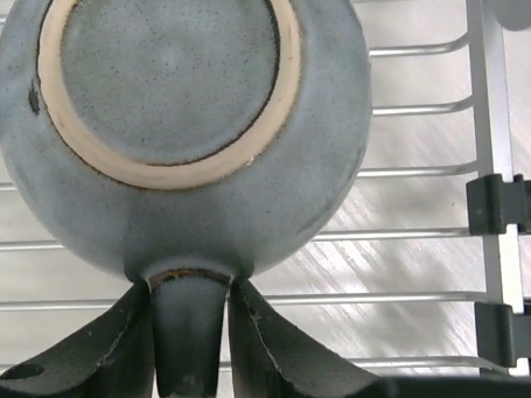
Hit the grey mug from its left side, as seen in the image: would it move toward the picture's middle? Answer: yes
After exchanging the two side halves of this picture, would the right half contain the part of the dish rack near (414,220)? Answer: no
